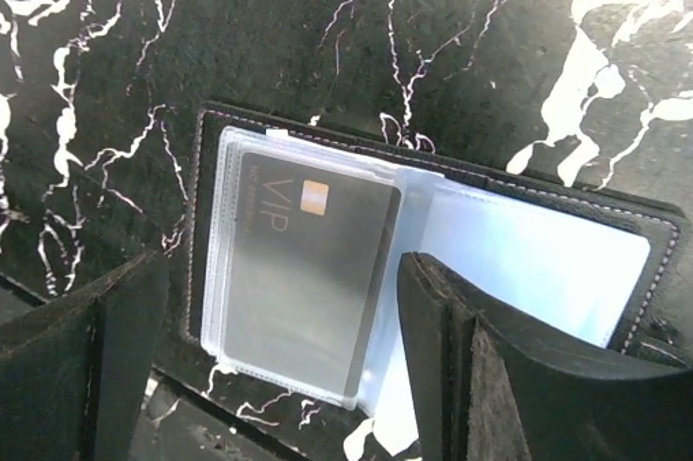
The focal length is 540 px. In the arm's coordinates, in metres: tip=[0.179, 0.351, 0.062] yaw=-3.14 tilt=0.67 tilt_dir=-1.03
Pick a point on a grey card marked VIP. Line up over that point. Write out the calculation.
Grey card marked VIP: at (303, 265)
Spot straight below the gripper: (326, 217)
Error right in the image: about -0.009 m
Error up in the image: about -0.020 m
Image right, in the arm's axes = (cos(yaw), sin(yaw)) = (cos(-3.14), sin(-3.14)) = (-1.000, -0.002)
Image up, in the arm's axes = (-sin(yaw), cos(yaw)) = (0.002, -1.000)
Move = error right * image right + error up * image up = -0.009 * (-1.000, -0.002) + (-0.020) * (0.002, -1.000) = (0.009, 0.020) m
Target = tip + move = (0.179, 0.351) + (0.009, 0.020) = (0.188, 0.371) m
Length of the move = sqrt(0.009^2 + 0.020^2) = 0.022 m
Already lined up (within 0.02 m)? 0.022 >= 0.02, so no
